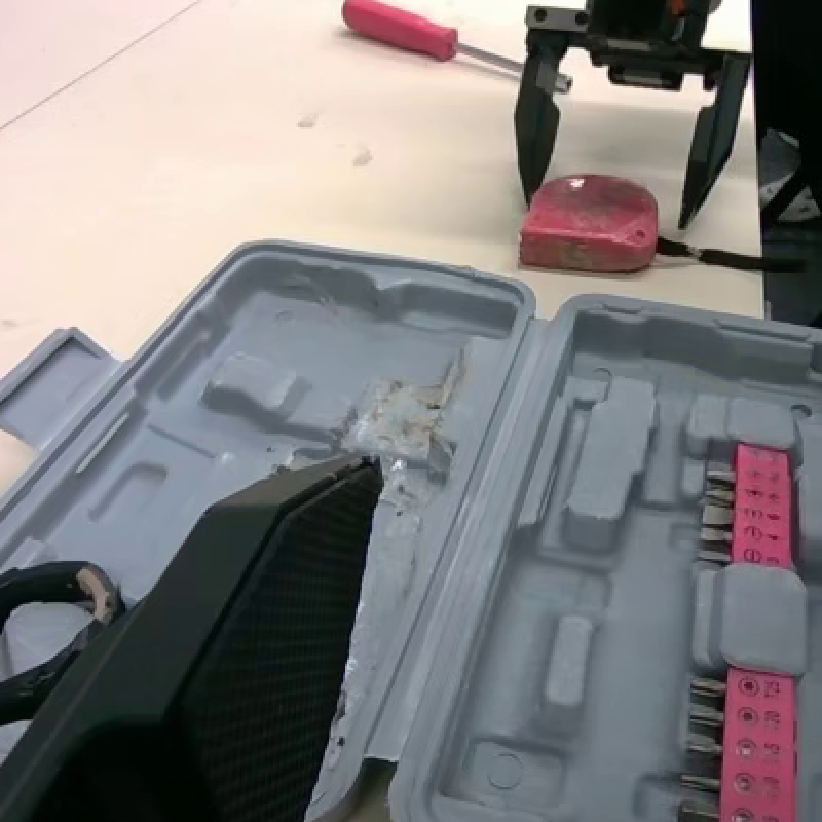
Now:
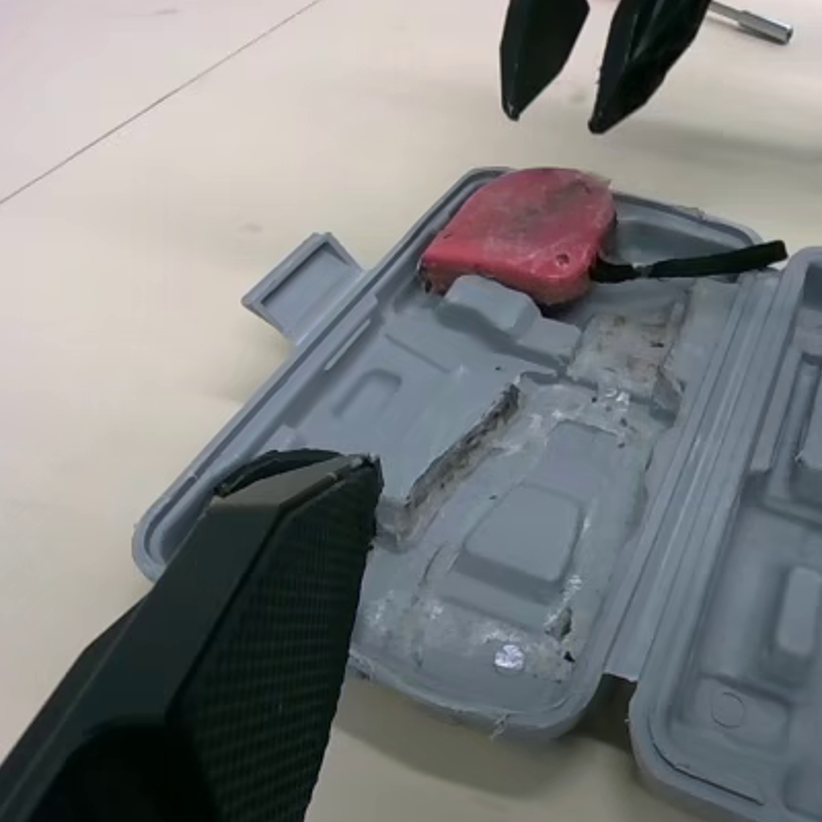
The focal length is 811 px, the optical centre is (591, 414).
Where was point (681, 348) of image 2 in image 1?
[452, 409]
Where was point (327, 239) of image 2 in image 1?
[73, 334]
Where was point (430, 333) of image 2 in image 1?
[197, 420]
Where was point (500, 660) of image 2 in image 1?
hidden
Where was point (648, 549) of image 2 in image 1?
[416, 620]
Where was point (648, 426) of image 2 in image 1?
[426, 491]
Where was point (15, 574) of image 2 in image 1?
out of view
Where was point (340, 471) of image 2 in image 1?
on the gripper
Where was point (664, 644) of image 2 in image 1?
[430, 716]
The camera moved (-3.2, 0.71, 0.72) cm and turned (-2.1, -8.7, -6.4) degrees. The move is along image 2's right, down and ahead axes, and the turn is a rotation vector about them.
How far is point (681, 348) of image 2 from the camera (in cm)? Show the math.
In image 1: (452, 409)
Lens distortion: small
With the camera's turn undone = (452, 409) rotated by (2.1, 8.7, 6.4) degrees = (579, 371)
Disparity in x = 579 − 681 = -102 px
Pixels from centre = 579 − 591 = -12 px
Depth = (focal length × move right − pixels from centre × move ahead) / disparity = (811 × (-3.2) − (-12) × 0.72) / (-102) = (-2595.2 − (-8.64)) / (-102) = -2586.56 / (-102) = 25.4 cm
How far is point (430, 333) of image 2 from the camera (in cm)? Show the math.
In image 1: (197, 420)
Lens distortion: small
With the camera's turn undone = (197, 420) rotated by (2.1, 8.7, 6.4) degrees = (342, 356)
Disparity in x = 342 − 430 = -88 px
Pixels from centre = 342 − 591 = -249 px
Depth = (focal length × move right − pixels from centre × move ahead) / disparity = (811 × (-3.2) − (-249) × 0.72) / (-88) = (-2595.2 − (-179.28)) / (-88) = -2415.92 / (-88) = 27.5 cm
